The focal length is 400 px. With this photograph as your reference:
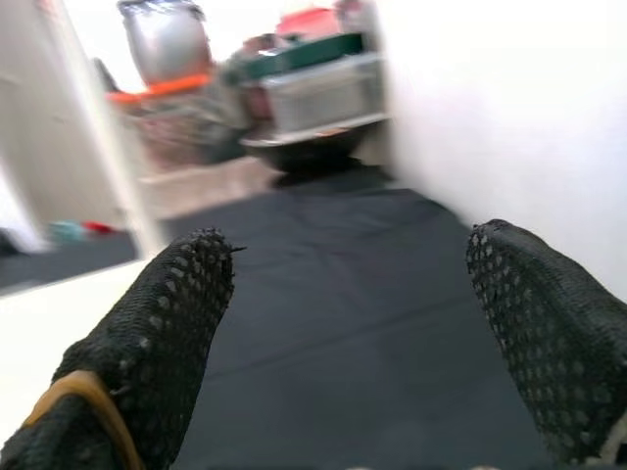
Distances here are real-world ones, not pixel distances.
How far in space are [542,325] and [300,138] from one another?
0.852 meters

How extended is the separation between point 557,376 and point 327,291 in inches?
15.97

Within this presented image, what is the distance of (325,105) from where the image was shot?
893 mm

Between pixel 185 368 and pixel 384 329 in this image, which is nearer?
pixel 185 368

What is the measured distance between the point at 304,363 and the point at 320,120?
65.3cm

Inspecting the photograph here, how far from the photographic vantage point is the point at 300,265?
539 mm

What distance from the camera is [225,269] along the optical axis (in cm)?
9.5

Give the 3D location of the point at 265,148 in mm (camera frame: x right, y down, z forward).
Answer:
(-116, -191, 944)

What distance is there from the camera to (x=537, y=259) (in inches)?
2.91

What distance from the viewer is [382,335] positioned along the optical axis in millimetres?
382

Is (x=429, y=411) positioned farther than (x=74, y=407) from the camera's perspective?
Yes

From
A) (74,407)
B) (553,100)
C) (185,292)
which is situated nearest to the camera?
(74,407)

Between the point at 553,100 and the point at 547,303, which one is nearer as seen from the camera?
the point at 547,303

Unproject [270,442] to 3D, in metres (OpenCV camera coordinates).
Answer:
(-0.033, 0.157, 0.296)

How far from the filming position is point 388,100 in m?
0.859

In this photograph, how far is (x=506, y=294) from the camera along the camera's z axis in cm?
8.1

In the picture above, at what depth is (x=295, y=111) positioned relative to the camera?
89.4 cm

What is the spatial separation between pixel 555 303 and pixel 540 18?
0.398 metres

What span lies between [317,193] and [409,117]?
0.747ft

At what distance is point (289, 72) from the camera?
873 mm

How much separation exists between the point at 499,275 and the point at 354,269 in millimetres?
419

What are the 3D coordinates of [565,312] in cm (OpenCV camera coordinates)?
(4.0, 1.3, 6.5)

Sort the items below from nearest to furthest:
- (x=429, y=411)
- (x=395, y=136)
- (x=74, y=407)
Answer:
(x=74, y=407) → (x=429, y=411) → (x=395, y=136)
